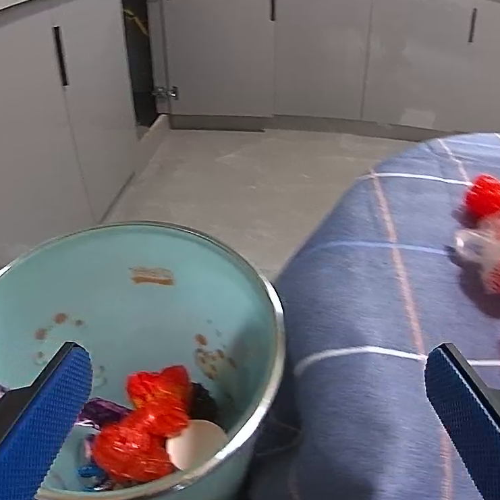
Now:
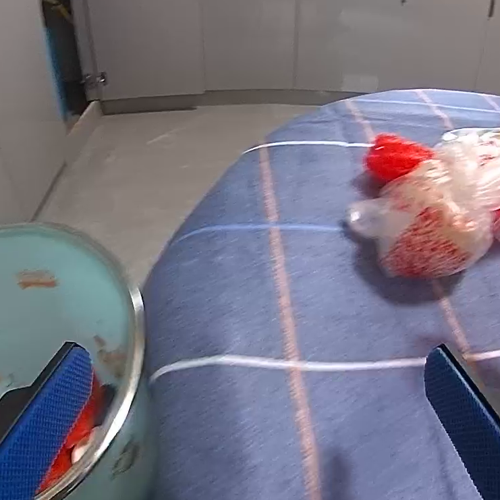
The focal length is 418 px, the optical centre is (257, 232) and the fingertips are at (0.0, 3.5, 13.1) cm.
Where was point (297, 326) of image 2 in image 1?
[422, 328]
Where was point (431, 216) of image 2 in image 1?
out of view
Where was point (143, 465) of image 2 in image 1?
[254, 451]
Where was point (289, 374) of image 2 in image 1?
[421, 364]
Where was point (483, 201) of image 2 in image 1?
out of view
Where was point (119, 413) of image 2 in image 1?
[268, 394]
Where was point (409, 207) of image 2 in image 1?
out of view
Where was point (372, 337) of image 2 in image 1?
[476, 341]
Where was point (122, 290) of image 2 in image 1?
[255, 291]
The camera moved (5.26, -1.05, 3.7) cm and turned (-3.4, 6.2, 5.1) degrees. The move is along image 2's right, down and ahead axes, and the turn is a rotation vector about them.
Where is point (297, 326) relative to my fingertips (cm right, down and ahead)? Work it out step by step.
Same point in image 1: (422, 328)
Lens distortion: too large to triangulate
Depth ≈ 18.7 cm
Right of the camera = (x − centre x) × depth ÷ focal length = (297 − 257) × 18.7 ÷ 418 = 1.8 cm
Down from the camera = (y − centre y) × depth ÷ focal length = (326 − 232) × 18.7 ÷ 418 = 4.2 cm
From the fingertips = (right, down, depth) − fingertips = (1.8, 4.2, 18.7) − (0.0, 3.5, 13.1) = (1.8, 0.7, 5.6) cm
Between the fingers? no
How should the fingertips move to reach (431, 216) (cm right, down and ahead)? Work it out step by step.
Same point in image 1: out of view, so can't triangulate
Depth ≈ 18.6 cm
Right of the camera ≈ 8.3 cm
Down from the camera ≈ -0.7 cm
From the fingertips = (right, down, depth) − fingertips = (8.3, -0.7, 18.6) − (0.0, 3.5, 13.1) = (8.3, -4.2, 5.5) cm
Between the fingers? no
